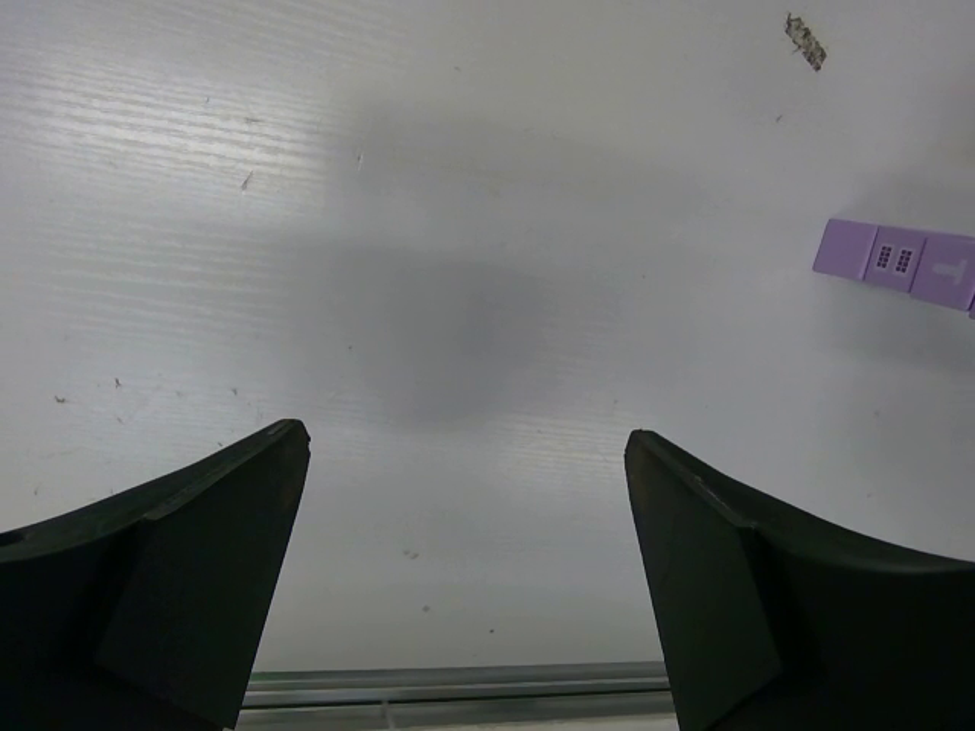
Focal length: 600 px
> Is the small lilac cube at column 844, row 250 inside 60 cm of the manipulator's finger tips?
yes
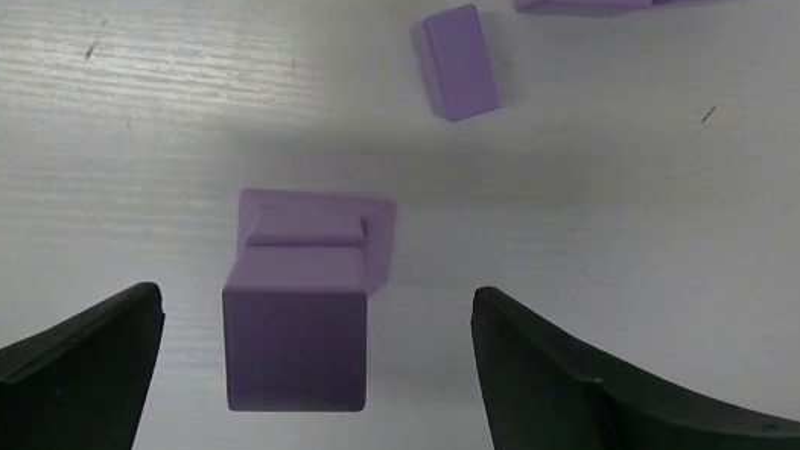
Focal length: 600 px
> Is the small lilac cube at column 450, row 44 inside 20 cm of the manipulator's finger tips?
yes
